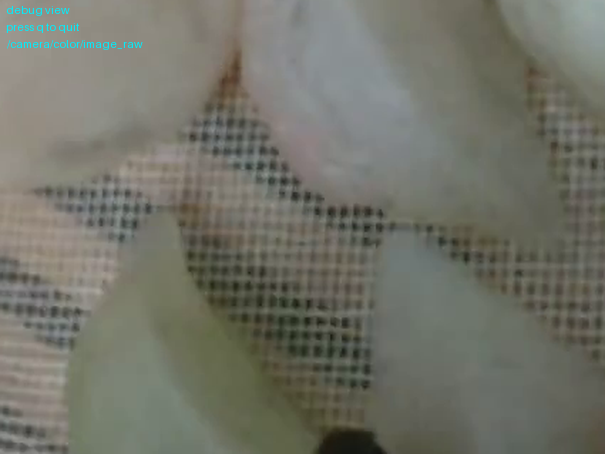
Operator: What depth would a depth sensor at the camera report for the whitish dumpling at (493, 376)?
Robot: 11.6 cm
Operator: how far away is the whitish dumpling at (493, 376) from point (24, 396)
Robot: 5.5 cm
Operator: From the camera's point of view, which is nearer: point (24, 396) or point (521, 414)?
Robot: Point (521, 414)
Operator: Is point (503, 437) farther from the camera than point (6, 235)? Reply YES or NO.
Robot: NO
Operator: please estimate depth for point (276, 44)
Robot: 12.8 cm
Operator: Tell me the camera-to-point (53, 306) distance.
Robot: 14.5 cm
